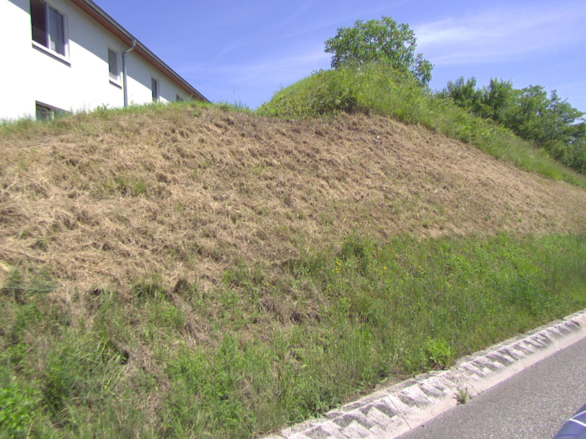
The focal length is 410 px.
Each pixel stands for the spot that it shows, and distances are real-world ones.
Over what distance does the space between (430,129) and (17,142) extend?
1132 centimetres

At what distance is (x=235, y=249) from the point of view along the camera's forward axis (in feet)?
14.2

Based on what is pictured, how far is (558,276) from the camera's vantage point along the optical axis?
280 inches

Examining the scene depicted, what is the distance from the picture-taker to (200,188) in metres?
4.96

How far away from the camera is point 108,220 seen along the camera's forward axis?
155 inches

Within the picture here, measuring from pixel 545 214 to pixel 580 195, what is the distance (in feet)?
35.9

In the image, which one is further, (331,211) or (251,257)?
(331,211)

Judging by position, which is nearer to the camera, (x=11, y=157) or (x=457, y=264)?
(x=11, y=157)

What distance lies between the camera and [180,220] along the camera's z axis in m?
4.36

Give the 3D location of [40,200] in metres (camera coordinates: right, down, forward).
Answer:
(-2.36, -0.17, 3.65)

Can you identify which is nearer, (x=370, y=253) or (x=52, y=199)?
(x=52, y=199)

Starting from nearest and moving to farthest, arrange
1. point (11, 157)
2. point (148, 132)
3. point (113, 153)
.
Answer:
point (11, 157) → point (113, 153) → point (148, 132)

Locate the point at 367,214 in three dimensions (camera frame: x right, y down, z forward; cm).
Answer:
(110, -7, 637)

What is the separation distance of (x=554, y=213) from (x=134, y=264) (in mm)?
13438

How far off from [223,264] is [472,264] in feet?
13.6

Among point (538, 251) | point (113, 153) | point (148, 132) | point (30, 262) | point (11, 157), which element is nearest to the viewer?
point (30, 262)

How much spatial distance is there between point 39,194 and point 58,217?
15.9 inches

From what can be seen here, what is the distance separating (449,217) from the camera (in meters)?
7.93

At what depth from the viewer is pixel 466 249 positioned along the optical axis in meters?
7.14

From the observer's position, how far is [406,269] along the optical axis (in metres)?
5.52

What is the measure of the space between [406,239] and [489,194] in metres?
5.37

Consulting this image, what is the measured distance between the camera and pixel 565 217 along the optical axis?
14.2m

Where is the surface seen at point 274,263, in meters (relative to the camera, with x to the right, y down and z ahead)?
(-0.20, 0.44, 4.35)
